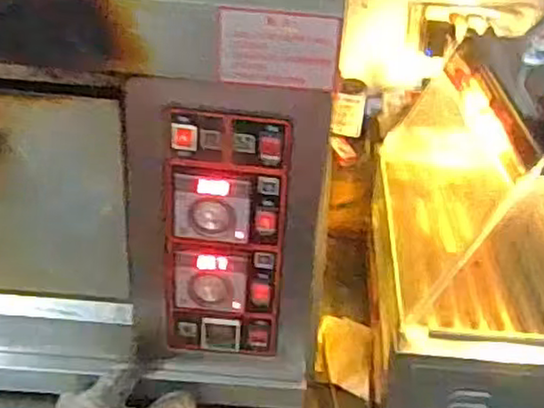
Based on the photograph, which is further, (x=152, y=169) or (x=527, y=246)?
(x=527, y=246)

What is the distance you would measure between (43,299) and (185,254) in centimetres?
26.9

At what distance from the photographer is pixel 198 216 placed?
81.4 centimetres

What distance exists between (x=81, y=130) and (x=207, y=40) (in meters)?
0.207

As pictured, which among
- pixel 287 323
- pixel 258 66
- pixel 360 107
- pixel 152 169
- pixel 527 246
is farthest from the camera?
pixel 360 107

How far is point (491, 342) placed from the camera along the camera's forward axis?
2.828 ft

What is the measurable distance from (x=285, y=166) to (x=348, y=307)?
0.551m

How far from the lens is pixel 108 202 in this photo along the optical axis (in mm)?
845

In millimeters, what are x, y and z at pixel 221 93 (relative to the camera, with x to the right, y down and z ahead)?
(-57, -126, 735)

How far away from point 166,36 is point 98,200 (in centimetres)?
25.6

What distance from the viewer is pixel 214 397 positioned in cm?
95.6

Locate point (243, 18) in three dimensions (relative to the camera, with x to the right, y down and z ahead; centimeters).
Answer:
(-3.0, -19.7, 67.3)

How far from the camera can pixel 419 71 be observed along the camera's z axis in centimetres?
160.7

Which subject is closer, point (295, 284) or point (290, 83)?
point (290, 83)

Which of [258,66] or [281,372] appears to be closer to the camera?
[258,66]

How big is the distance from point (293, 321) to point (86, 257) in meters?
0.291

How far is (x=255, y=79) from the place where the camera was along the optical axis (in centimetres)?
71.7

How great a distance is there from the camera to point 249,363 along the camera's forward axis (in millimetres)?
946

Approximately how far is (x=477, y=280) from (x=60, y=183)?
0.624m

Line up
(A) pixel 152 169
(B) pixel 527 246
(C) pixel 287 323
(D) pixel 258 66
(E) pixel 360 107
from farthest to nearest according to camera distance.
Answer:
(E) pixel 360 107 → (B) pixel 527 246 → (C) pixel 287 323 → (A) pixel 152 169 → (D) pixel 258 66

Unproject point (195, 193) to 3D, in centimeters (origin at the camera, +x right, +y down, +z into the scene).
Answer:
(-9.2, -1.4, 79.9)

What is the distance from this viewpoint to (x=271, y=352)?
0.932 metres

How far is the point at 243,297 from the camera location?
2.879ft
